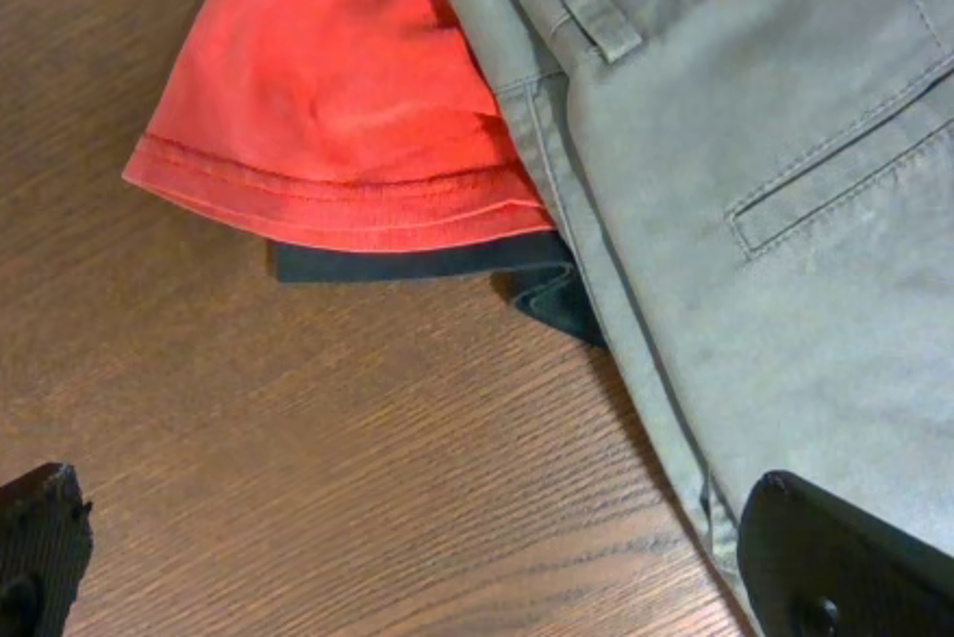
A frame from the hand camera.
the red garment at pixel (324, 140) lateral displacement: 2.8 cm left
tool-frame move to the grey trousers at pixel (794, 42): 10.0 cm right, 4.4 cm up, 12.0 cm forward
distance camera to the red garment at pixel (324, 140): 21.8 cm
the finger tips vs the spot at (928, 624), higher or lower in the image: higher
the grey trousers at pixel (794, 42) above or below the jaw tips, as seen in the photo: above
